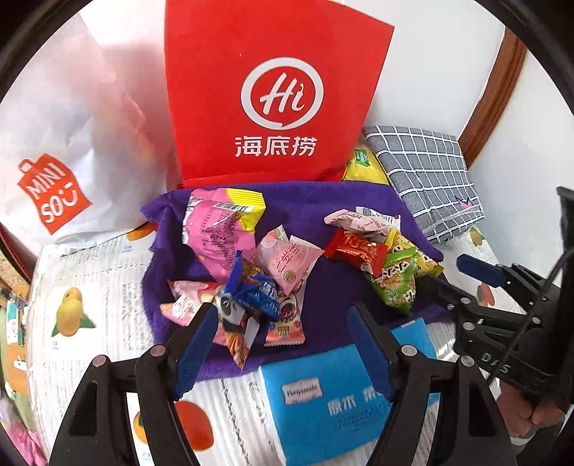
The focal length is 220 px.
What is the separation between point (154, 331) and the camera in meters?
0.154

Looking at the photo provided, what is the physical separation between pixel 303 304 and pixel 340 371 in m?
0.094

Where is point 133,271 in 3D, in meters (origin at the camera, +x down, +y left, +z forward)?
(0.026, 0.174, 0.213)

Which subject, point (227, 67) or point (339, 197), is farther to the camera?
point (339, 197)

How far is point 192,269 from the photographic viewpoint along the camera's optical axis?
0.737 ft

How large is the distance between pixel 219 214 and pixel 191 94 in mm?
121

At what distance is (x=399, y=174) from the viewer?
30.5cm

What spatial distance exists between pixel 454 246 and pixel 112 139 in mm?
527

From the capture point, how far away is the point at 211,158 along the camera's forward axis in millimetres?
227

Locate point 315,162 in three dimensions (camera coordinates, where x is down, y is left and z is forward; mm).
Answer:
(-111, -42, 267)

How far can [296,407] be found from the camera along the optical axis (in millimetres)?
119

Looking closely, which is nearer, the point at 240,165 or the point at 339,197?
the point at 240,165

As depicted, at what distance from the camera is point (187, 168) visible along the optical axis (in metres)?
0.227

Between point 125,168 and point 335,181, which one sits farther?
point 335,181

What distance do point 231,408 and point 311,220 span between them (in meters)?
0.239

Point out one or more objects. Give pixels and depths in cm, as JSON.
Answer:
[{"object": "snacks", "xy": [283, 265], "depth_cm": 20.7}]

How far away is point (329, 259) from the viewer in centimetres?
26.0

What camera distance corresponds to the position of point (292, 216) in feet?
0.949
